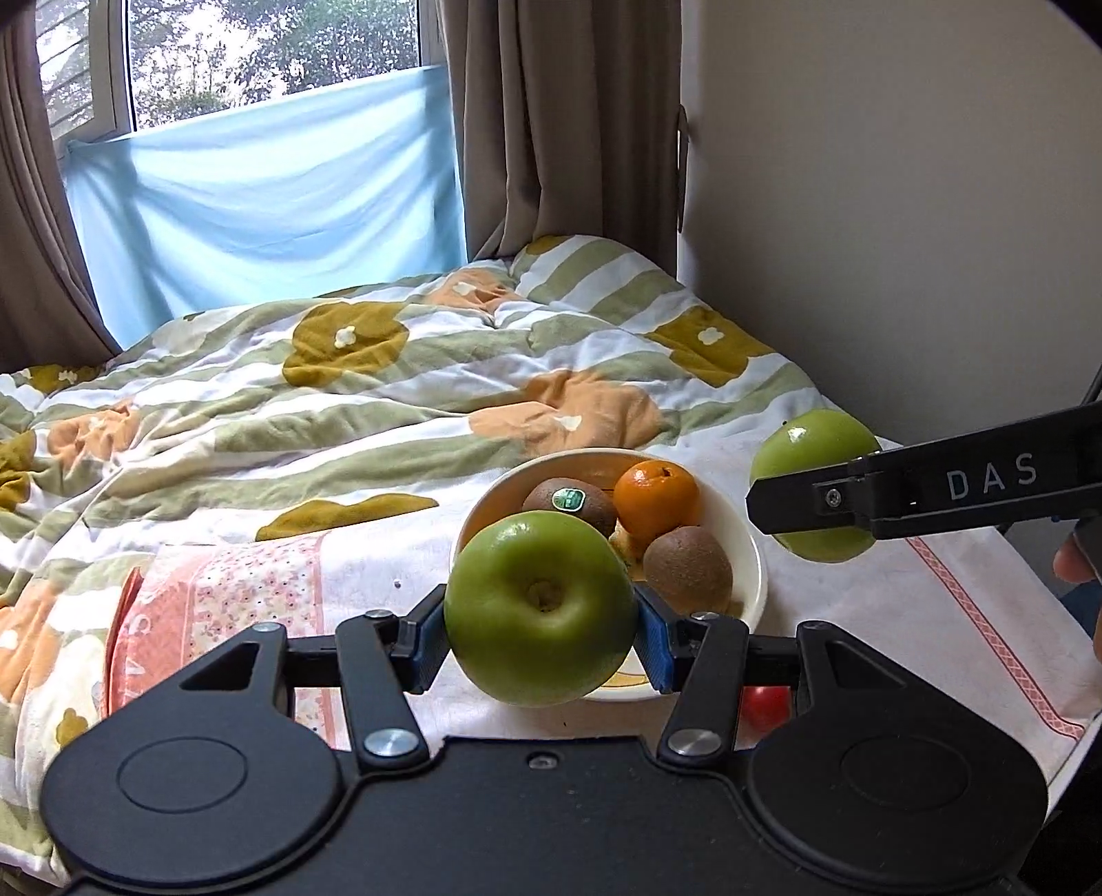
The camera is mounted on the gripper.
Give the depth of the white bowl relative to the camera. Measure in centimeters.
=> approx. 38.7 cm
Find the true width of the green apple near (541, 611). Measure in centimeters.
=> approx. 4.7 cm
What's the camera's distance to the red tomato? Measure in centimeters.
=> approx. 24.0 cm
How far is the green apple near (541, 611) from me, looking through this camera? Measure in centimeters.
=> approx. 12.0 cm
